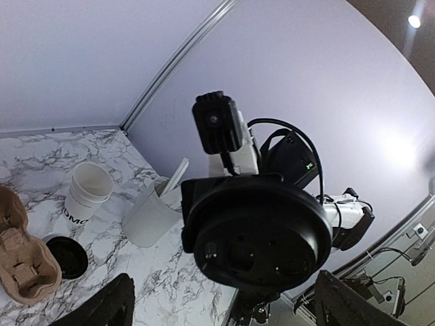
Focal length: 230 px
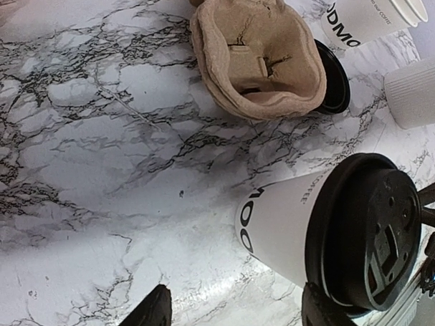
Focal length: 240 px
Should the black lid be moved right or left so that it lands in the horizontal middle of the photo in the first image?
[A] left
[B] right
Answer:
[B] right
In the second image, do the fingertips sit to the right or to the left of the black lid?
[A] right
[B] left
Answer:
[B] left
